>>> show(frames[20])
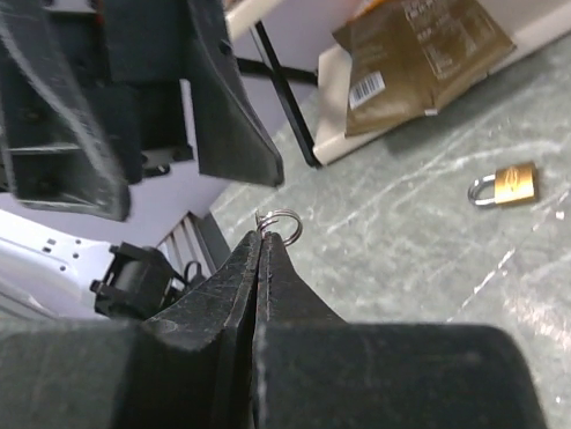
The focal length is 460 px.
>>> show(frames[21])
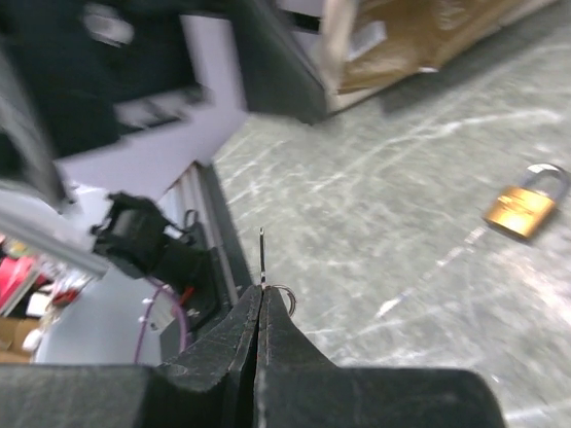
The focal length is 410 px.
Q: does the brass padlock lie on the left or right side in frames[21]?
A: right
